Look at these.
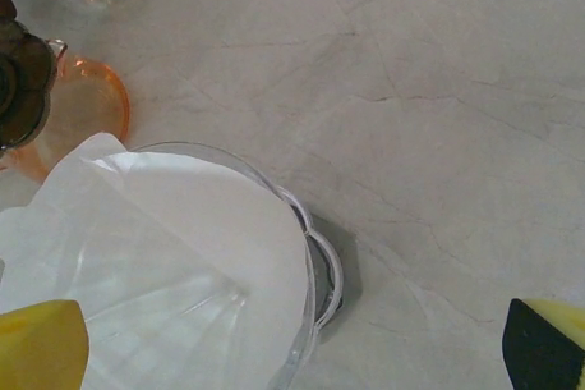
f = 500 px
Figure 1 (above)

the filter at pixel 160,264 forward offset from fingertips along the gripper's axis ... 93 millimetres.
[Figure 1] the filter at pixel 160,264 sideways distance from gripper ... Left 54 millimetres.
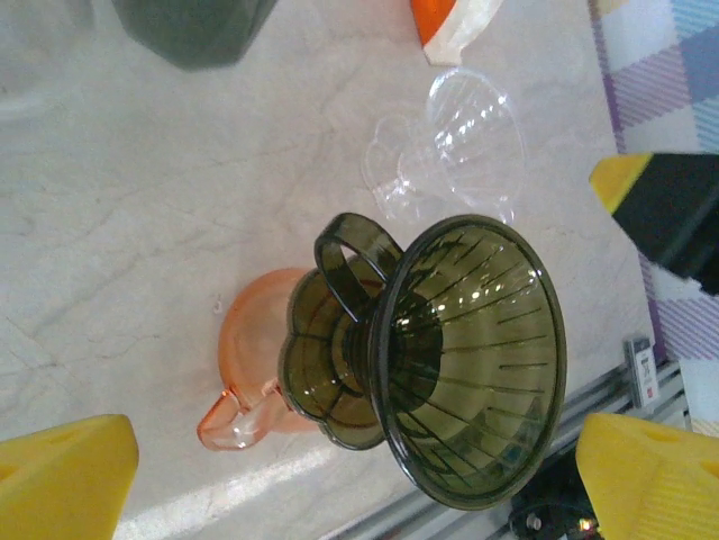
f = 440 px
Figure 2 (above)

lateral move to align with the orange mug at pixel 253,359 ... Left 63 millimetres.
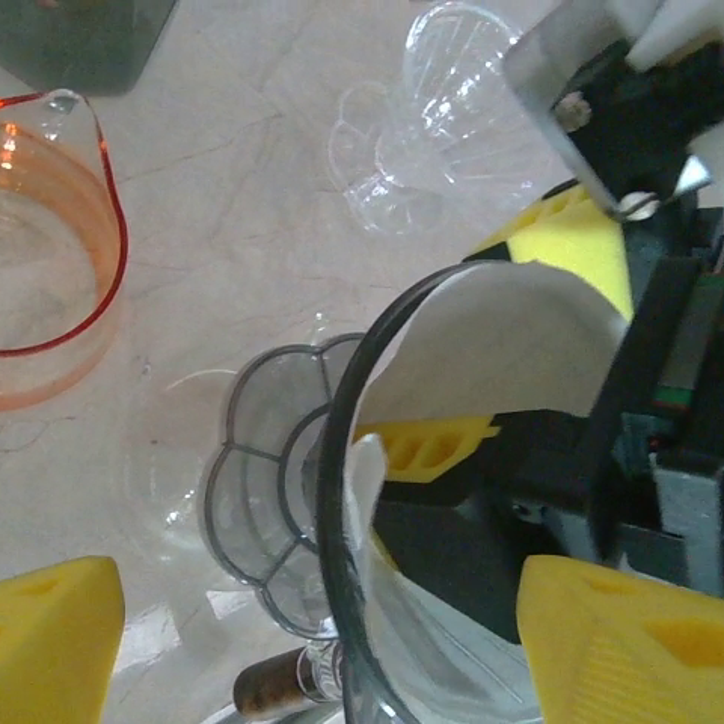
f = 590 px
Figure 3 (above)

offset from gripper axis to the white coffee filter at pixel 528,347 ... Right 52 millimetres; up 12 millimetres.
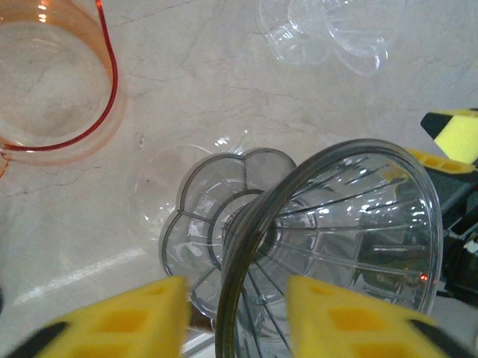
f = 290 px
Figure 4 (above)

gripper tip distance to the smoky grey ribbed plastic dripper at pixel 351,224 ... 74 millimetres.
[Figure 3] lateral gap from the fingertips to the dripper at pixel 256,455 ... Left 18 millimetres.
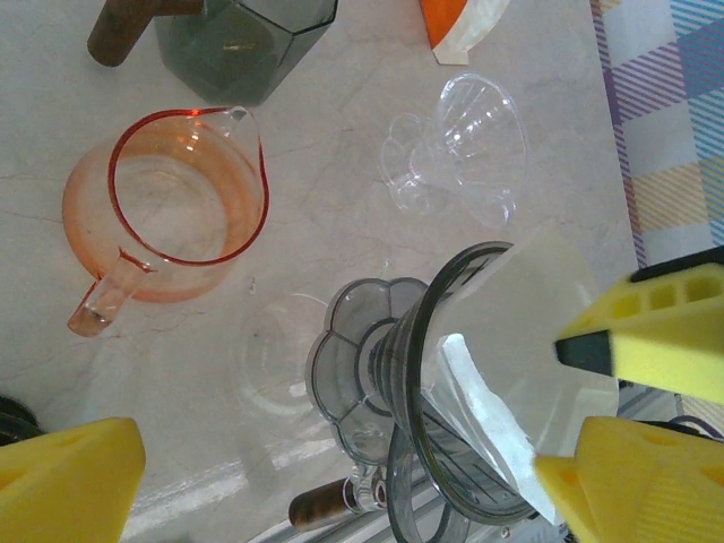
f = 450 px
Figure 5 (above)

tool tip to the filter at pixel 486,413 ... 64 millimetres.
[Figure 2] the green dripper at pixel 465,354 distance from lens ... 209 millimetres.
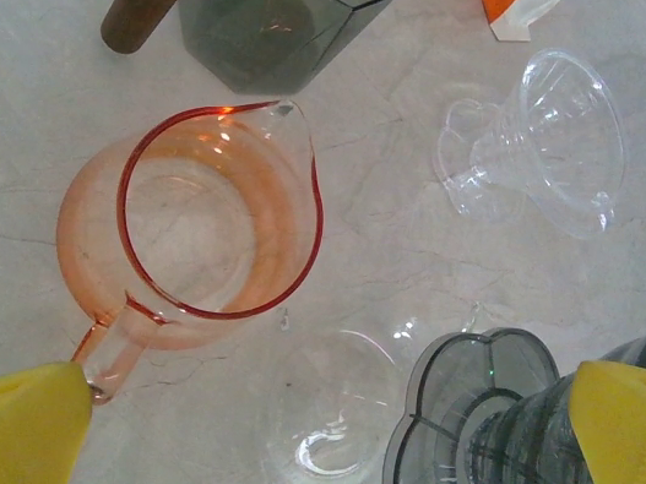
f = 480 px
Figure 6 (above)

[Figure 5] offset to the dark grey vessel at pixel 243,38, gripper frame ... Left 62 millimetres; up 82 millimetres; forward 209 millimetres.
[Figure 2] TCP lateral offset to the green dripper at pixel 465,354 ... Right 53 millimetres.
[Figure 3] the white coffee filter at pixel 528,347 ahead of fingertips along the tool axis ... 65 millimetres.
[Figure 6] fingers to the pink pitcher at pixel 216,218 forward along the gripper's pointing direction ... 157 millimetres.
